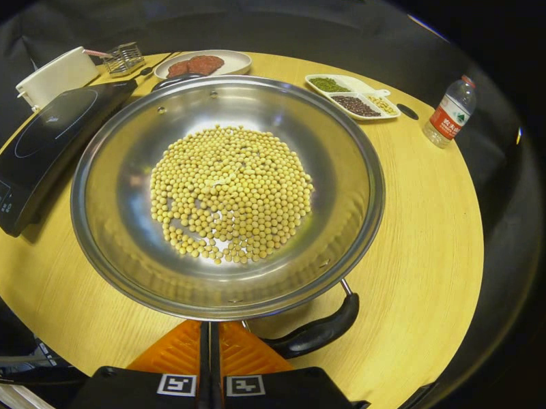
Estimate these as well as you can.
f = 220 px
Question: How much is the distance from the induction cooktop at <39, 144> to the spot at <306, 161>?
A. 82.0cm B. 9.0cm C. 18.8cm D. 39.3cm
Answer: D

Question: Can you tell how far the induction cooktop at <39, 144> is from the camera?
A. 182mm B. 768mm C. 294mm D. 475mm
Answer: A

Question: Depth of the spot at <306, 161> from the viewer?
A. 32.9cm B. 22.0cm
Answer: B

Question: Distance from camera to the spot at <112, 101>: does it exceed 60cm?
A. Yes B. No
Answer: B

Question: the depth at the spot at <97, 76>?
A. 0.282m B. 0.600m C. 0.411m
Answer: C

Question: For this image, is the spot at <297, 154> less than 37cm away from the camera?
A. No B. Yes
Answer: B

